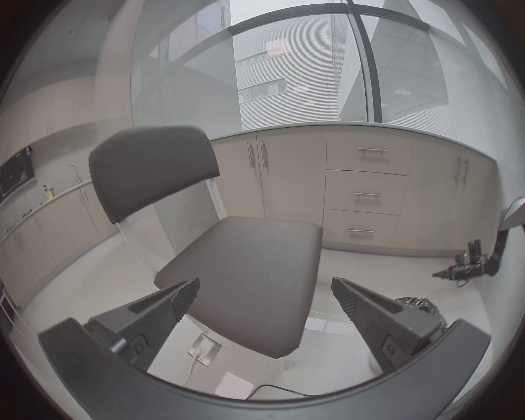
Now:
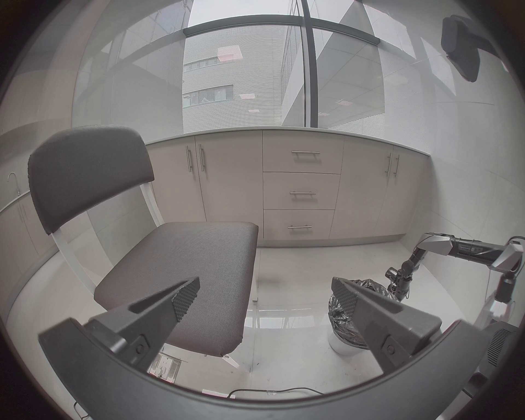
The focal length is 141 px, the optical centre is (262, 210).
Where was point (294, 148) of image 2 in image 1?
[360, 144]
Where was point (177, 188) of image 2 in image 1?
[239, 183]
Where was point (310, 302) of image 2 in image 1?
hidden
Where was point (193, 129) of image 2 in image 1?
[250, 125]
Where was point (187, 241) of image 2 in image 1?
[251, 237]
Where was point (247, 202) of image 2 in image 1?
[308, 200]
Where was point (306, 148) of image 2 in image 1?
[373, 145]
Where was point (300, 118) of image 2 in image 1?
[359, 111]
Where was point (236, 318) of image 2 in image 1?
[299, 323]
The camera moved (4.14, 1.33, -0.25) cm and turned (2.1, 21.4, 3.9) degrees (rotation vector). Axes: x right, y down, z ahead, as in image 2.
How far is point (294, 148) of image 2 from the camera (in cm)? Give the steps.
Match in image 1: (360, 144)
Lens distortion: too large to triangulate
Estimated depth ≈ 69.1 cm
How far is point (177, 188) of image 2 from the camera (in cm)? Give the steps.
Match in image 1: (239, 183)
Lens distortion: too large to triangulate
Estimated depth ≈ 79.8 cm
